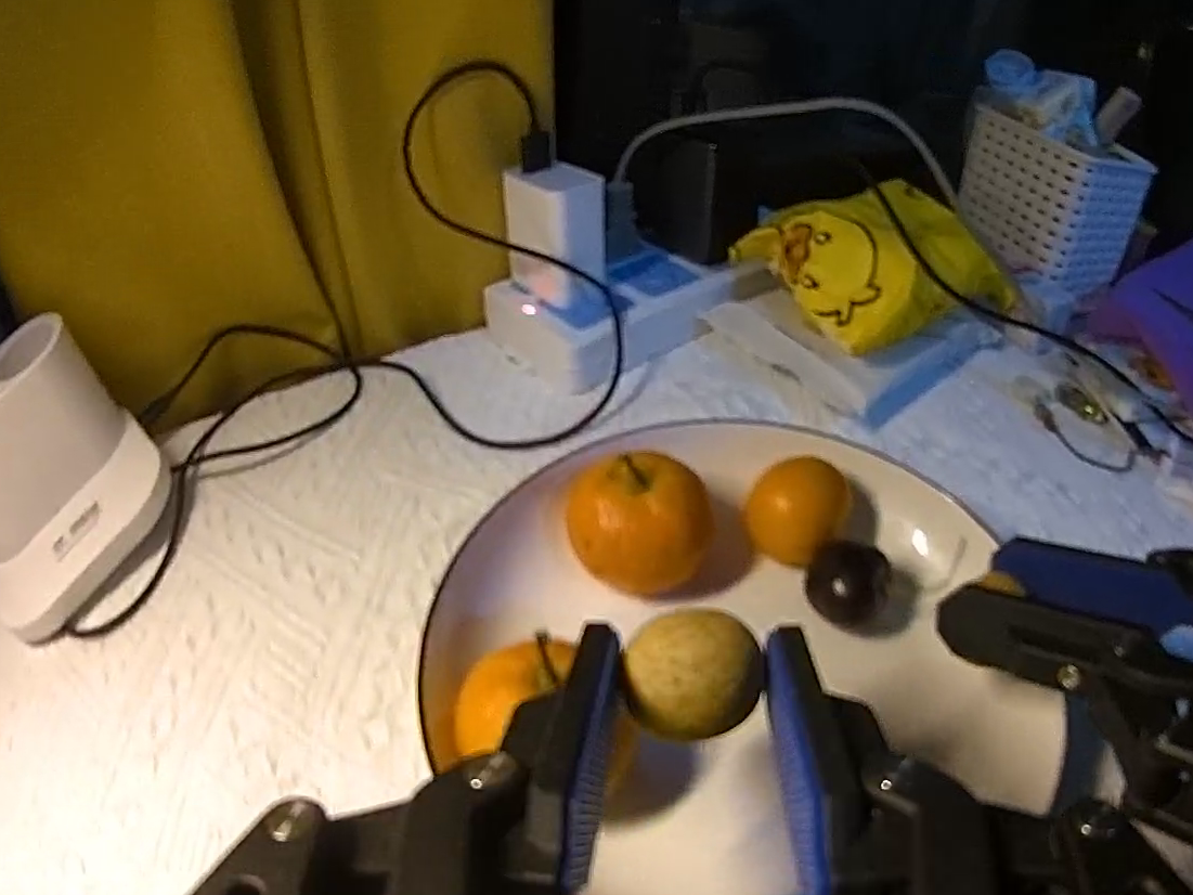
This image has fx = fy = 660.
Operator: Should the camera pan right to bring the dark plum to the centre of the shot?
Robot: Yes
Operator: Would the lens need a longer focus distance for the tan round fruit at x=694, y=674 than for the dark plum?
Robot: No
